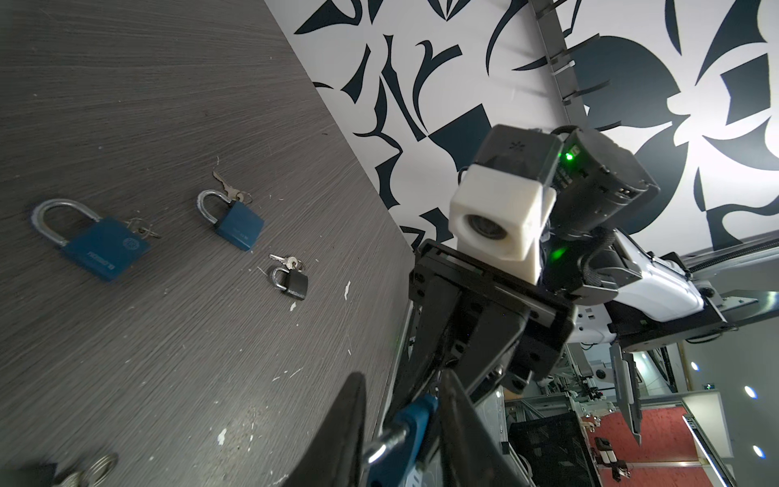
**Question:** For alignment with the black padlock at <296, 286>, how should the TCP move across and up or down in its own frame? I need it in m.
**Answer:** 0.129 to the left, 0.127 down

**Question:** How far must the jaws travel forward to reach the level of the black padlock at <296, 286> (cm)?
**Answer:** 22.5

